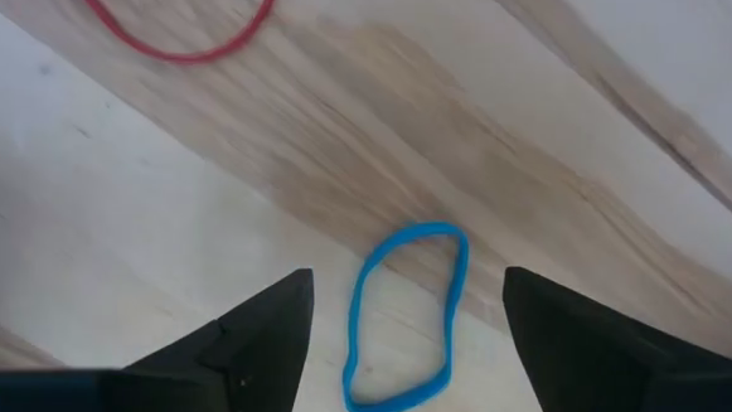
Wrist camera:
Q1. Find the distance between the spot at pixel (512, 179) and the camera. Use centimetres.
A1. 12.8

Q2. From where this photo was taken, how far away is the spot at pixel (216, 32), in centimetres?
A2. 12.0

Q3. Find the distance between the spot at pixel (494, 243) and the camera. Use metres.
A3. 0.132

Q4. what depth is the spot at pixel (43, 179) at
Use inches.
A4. 5.0

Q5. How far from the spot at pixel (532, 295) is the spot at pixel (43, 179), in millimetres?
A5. 145

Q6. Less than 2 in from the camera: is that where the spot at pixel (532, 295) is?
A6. No.

